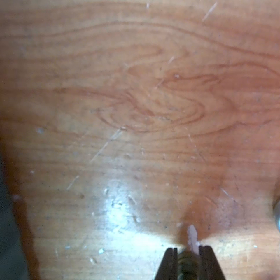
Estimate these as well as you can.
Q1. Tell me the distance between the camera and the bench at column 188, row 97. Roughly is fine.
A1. 3in

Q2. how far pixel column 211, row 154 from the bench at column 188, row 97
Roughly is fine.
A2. 1in

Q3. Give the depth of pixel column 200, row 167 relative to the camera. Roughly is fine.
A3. 4in

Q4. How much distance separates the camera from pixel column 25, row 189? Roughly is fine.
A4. 4in

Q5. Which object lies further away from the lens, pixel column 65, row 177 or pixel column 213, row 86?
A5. Pixel column 65, row 177

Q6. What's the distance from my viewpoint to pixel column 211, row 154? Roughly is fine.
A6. 3in

